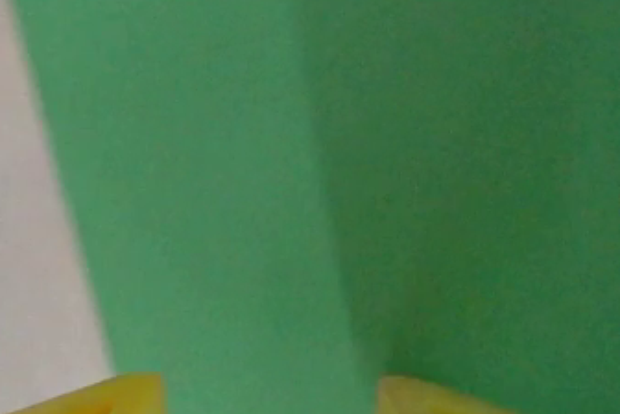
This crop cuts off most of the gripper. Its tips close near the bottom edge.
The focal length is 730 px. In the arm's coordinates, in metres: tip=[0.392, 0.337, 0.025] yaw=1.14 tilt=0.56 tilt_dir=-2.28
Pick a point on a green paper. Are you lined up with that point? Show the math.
Green paper: pixel (414, 19)
Going straight down, the gripper lands at: (309, 367)
Error right in the picture ≈ 0.012 m
Error up in the picture ≈ 0.050 m
Picture right, in the arm's axes = (cos(yaw), sin(yaw)) = (cos(1.14), sin(1.14)) = (0.418, 0.909)
Picture up, in the arm's axes = (-sin(yaw), cos(yaw)) = (-0.909, 0.418)
Move = error right × picture right + error up × picture up = 0.012 × (0.418, 0.909) + 0.050 × (-0.909, 0.418) = (-0.040, 0.032) m
Goal = tip + move = (0.392, 0.337) + (-0.040, 0.032) = (0.352, 0.369) m
Length of the move = √((-0.040)² + 0.032²) = 0.051 m
Lined up (within 0.02 m)? 0.051 ≥ 0.02, so no
